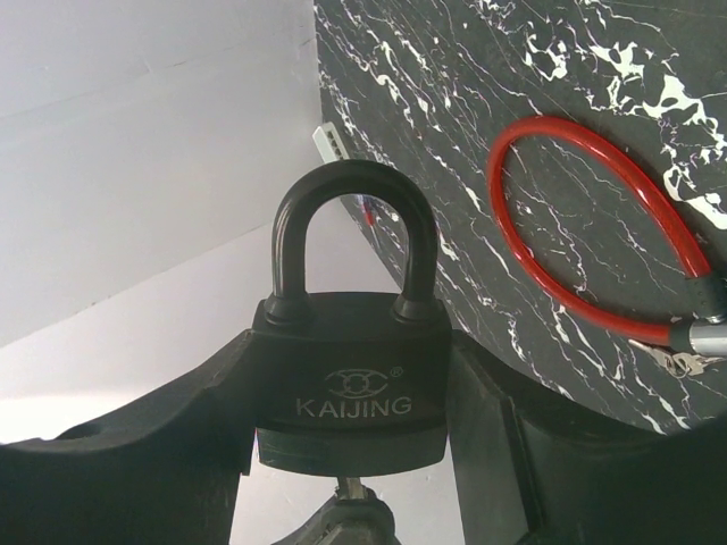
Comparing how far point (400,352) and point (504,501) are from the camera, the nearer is point (504,501).
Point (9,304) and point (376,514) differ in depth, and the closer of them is point (376,514).
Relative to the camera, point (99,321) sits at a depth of 0.91 m.
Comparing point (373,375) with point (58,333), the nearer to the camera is point (373,375).
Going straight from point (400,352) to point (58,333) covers 0.96 m.
